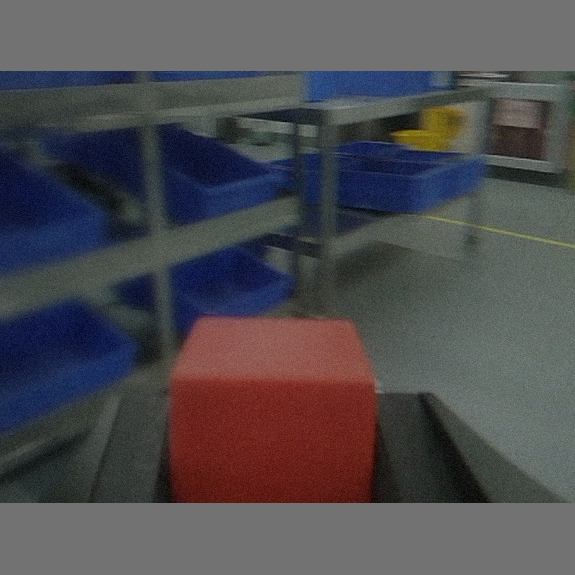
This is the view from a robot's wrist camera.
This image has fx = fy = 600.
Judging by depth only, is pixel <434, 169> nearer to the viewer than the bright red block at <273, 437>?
no
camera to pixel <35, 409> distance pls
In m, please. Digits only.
1.6
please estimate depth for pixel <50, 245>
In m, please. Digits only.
1.5
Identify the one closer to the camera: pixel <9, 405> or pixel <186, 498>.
pixel <186, 498>
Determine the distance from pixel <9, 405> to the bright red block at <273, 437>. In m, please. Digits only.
1.6
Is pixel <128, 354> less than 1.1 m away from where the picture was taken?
no
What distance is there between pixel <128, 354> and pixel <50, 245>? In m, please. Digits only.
0.4
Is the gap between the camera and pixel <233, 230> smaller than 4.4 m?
yes
